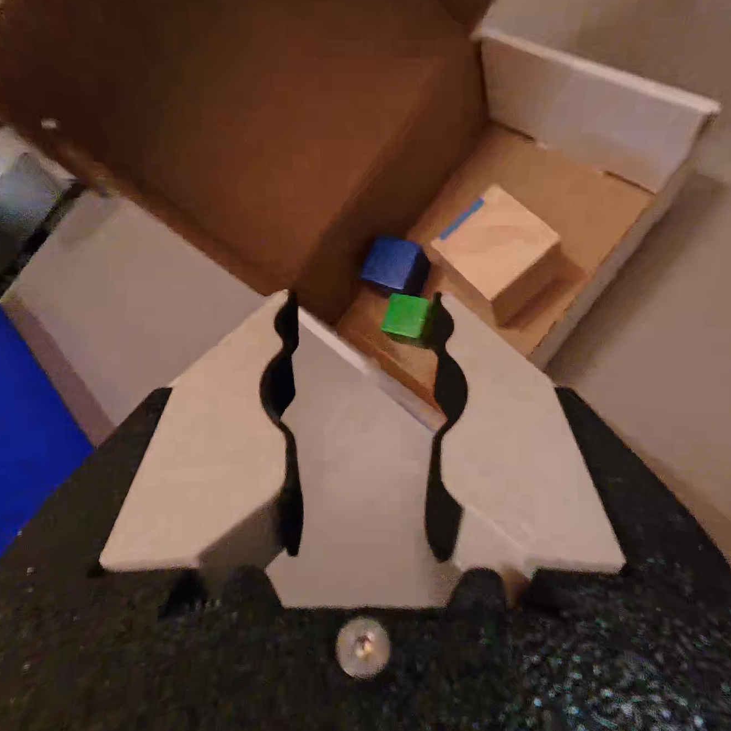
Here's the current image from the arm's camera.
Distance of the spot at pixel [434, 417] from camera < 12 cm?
No
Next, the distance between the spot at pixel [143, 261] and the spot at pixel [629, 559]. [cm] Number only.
33.9
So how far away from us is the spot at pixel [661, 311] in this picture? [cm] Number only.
19.3
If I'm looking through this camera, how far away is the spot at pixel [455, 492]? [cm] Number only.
7.3
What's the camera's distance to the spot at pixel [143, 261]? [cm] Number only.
31.8
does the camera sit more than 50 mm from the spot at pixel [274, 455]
Yes
